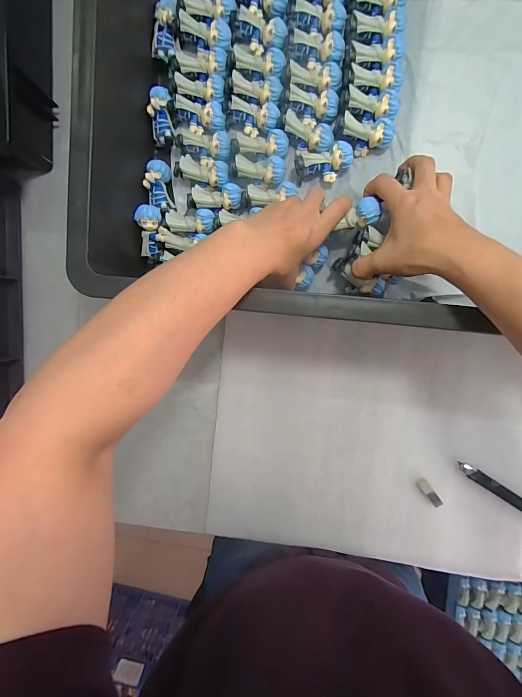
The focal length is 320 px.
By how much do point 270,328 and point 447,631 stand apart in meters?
0.30

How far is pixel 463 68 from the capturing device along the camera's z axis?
348mm

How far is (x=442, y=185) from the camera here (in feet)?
0.99

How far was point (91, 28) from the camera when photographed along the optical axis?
278 mm

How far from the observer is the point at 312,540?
425 millimetres

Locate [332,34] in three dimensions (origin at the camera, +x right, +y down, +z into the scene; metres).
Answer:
(0.075, -0.329, 0.340)

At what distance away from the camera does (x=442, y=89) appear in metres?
0.35

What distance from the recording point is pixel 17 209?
16.60 inches

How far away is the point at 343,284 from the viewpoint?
1.291 ft

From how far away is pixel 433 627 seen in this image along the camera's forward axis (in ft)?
0.69

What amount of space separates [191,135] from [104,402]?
0.33 m

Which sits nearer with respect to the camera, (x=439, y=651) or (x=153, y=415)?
(x=439, y=651)

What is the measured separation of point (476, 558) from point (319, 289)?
40.0 centimetres

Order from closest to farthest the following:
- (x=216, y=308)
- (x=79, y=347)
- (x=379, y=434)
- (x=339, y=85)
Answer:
1. (x=79, y=347)
2. (x=216, y=308)
3. (x=339, y=85)
4. (x=379, y=434)

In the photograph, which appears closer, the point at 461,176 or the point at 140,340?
the point at 140,340

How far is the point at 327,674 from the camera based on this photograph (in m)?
0.19

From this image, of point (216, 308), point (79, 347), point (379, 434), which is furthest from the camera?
point (379, 434)

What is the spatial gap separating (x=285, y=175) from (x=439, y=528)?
478 millimetres

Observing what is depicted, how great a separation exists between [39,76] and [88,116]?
19.5 centimetres

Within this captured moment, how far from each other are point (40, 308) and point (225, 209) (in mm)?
295

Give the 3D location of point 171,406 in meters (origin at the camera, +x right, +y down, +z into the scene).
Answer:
(-0.120, 0.078, 0.432)

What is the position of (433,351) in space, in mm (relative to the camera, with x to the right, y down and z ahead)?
(210, 3, 392)
